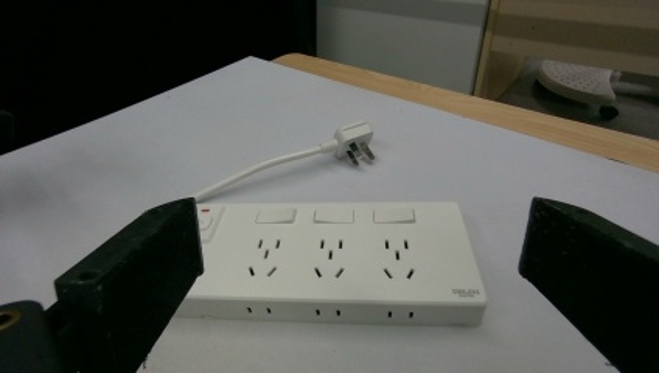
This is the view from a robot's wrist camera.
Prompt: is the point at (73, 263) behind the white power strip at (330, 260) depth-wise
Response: yes

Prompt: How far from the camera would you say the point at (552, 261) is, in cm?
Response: 8.3 centimeters

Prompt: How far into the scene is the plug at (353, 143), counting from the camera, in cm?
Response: 32.7 centimeters

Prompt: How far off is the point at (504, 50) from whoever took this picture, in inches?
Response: 49.4 inches

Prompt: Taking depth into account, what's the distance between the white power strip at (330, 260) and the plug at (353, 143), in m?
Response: 0.140 meters

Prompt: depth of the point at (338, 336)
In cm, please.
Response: 20.7 centimeters

